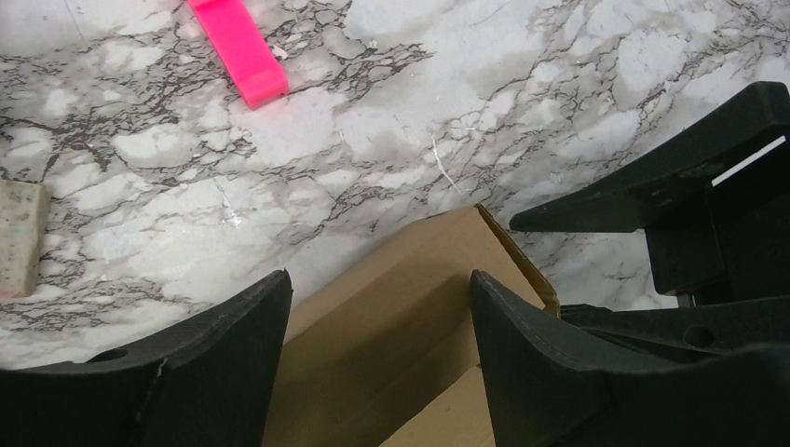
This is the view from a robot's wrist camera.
Is the small beige speckled bar positioned on the left of my jaws? Return a boolean.
Answer: True
one word, left or right: which side of the box at (379, 348) is the pink eraser on in the picture?
Answer: Left.
Using the box at (379, 348) as the anchor, which vertical direction in the image is the small beige speckled bar? Answer up or down.
Answer: Up.
Relative to the camera, is the box at (379, 348) closer or farther than the pink eraser?
Answer: Closer.
With respect to the image's vertical axis, is the small beige speckled bar displaced down or up from the pink eraser?
Answer: Down.
Determine whether a 10cm forward translation of the gripper leaves the fingertips short of the point level with the small beige speckled bar. Return a boolean.
Answer: False
